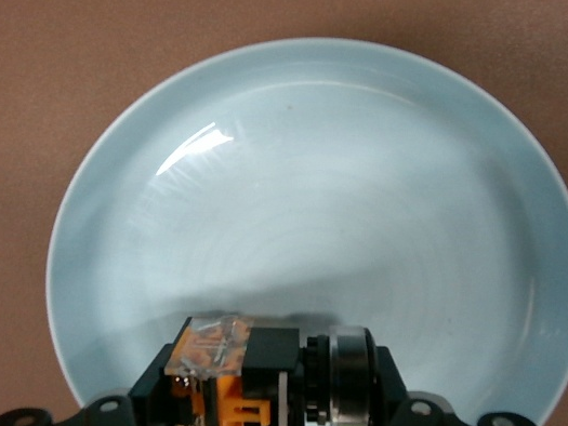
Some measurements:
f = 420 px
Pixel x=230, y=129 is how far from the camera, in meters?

0.136 m.

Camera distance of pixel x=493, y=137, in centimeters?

12.6 cm.

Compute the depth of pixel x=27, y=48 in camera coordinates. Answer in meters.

0.142 m.

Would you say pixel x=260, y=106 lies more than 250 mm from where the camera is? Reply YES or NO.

NO.

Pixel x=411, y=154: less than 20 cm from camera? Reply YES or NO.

YES.

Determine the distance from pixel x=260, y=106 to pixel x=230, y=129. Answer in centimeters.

1.2 cm.

